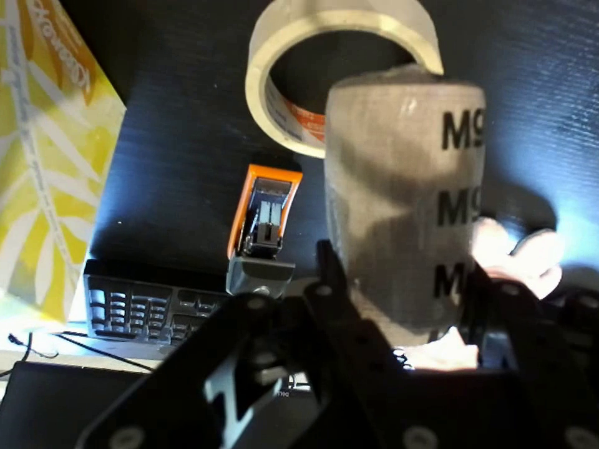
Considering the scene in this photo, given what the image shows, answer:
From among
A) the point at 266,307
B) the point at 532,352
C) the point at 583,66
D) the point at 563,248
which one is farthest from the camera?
the point at 563,248

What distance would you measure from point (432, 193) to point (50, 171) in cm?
15.2

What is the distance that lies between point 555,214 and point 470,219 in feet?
0.826

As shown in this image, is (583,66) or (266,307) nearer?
(266,307)

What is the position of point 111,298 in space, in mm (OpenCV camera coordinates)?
(-180, 71, 442)

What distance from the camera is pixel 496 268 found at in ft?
1.180

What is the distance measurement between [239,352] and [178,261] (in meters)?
0.351

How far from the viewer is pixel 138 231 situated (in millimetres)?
389

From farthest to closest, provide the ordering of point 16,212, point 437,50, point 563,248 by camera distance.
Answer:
point 563,248 > point 437,50 > point 16,212

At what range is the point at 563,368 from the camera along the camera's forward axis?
8.7 centimetres

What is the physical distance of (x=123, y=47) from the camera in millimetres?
227

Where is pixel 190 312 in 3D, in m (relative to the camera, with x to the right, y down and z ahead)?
(-0.114, 0.092, 0.481)

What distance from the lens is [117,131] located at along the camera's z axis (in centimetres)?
24.8

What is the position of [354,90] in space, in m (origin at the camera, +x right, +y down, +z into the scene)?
(0.016, -0.039, 0.134)

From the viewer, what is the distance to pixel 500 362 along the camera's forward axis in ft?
0.356

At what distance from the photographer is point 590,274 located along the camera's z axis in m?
0.446

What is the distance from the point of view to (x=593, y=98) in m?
0.246

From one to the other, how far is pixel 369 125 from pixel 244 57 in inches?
4.75

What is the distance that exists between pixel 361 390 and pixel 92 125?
0.196 m

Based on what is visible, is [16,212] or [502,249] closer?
[16,212]

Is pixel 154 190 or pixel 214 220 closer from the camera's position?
pixel 154 190

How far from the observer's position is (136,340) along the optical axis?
54.4 cm

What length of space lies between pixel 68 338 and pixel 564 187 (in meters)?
0.617
